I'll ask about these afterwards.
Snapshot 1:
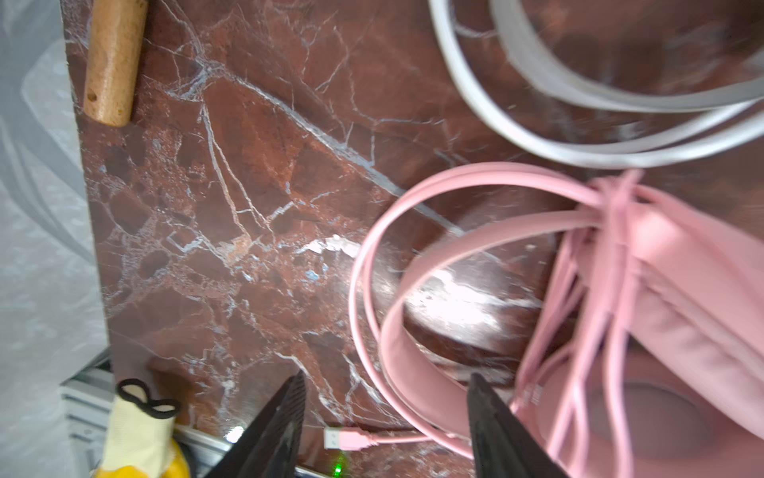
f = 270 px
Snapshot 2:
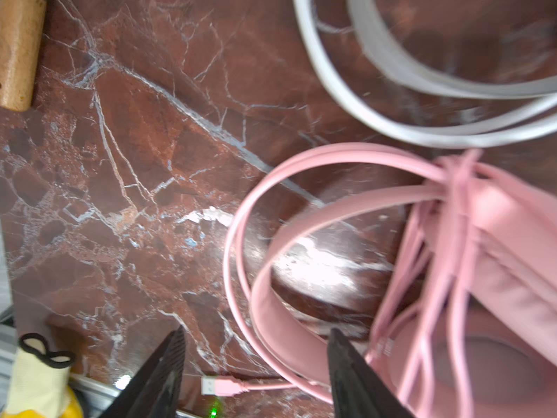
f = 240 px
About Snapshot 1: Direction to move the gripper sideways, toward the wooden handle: left.
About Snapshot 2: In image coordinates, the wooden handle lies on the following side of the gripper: left.
